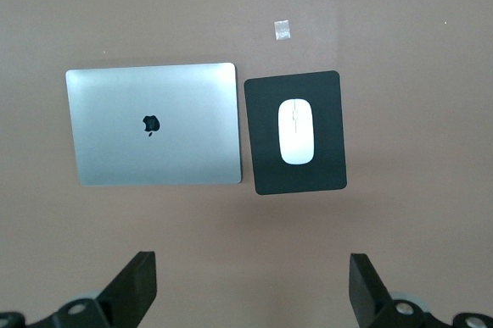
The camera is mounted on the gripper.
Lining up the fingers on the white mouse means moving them 0.050 metres right and 0.011 metres up.
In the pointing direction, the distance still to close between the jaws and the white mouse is 0.415 metres.
